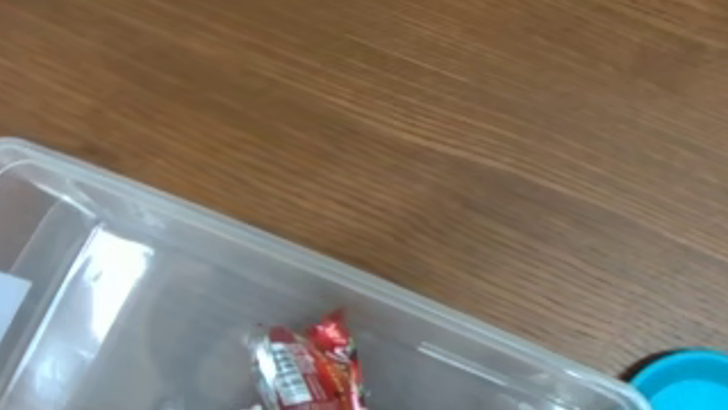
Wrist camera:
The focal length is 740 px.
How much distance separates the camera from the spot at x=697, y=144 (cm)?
41.2 cm
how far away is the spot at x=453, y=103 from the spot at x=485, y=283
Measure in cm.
11.0 cm
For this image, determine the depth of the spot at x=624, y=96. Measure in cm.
42.6 cm
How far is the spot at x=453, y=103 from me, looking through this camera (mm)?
439 mm
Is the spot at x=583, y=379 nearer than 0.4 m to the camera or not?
yes
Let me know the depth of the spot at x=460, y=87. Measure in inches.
17.4 in
